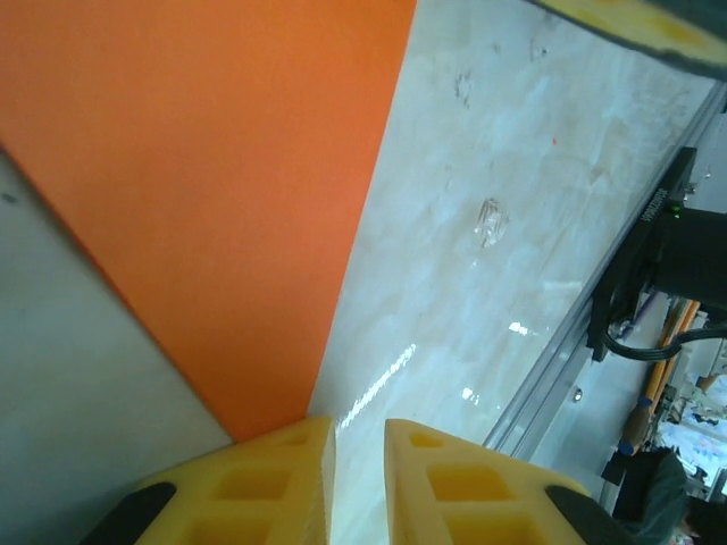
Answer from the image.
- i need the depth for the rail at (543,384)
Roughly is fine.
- 24 centimeters.
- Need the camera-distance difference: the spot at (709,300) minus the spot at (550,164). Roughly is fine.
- 14 centimeters.
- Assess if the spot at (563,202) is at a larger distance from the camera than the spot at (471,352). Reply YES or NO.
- YES.
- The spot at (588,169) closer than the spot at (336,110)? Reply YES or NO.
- NO.
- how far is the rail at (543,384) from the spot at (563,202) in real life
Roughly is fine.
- 11 centimeters.
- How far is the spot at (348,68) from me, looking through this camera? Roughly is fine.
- 7 centimeters.
